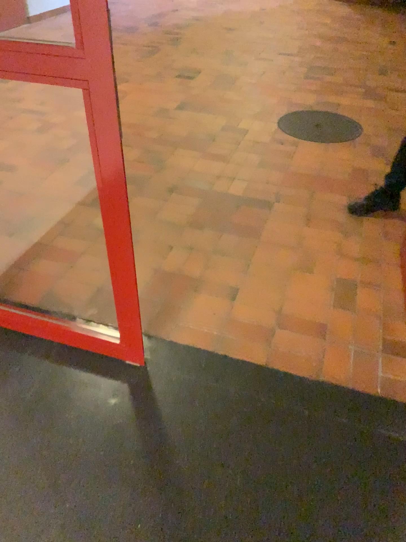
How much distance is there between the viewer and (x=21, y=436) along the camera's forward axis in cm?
148

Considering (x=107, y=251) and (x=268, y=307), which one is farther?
(x=268, y=307)

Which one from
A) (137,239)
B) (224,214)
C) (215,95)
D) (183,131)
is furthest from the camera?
(215,95)

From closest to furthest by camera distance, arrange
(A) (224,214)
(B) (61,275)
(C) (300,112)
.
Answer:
1. (B) (61,275)
2. (A) (224,214)
3. (C) (300,112)

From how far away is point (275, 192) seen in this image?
2777mm

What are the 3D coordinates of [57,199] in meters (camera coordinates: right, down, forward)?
(-0.78, -0.35, 2.43)

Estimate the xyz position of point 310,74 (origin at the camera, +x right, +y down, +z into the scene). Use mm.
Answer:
(1144, -2008, 4766)

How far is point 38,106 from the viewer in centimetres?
211

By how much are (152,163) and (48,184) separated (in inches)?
36.9

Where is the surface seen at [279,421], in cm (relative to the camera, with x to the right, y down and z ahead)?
(26, 53, 153)

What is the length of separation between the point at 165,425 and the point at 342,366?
71cm

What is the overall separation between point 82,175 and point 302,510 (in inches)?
82.1

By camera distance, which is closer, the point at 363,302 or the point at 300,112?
the point at 363,302

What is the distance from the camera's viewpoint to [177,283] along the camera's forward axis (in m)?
2.09

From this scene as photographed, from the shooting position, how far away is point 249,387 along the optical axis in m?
1.64

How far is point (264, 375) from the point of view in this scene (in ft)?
5.54

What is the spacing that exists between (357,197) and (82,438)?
82.9 inches

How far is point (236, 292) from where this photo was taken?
6.71 ft

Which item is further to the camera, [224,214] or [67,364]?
[224,214]

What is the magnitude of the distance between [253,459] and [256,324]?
60cm

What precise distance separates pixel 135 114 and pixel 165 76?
3.85ft

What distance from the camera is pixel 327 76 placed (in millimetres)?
4730

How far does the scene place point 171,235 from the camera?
2.39 meters
